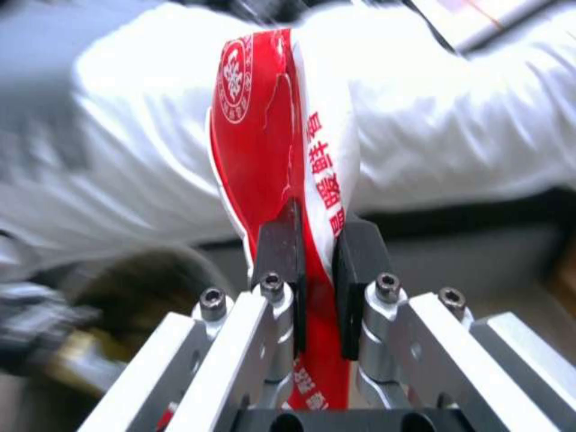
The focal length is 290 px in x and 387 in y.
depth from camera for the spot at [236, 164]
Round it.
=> About 14 cm.
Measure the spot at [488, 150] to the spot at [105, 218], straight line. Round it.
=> About 66 cm.
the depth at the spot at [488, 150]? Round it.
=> About 50 cm.
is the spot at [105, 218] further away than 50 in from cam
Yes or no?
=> No.
